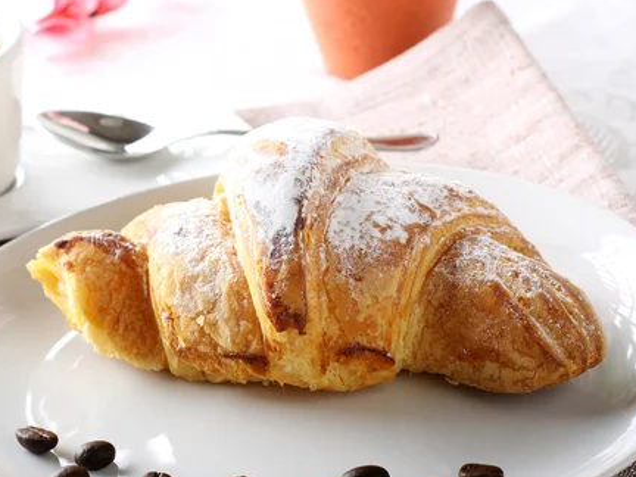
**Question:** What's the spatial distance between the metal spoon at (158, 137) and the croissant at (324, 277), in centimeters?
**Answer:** 14.6

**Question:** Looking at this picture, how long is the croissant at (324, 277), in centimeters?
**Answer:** 14.7

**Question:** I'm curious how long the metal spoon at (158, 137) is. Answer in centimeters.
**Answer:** 13.2

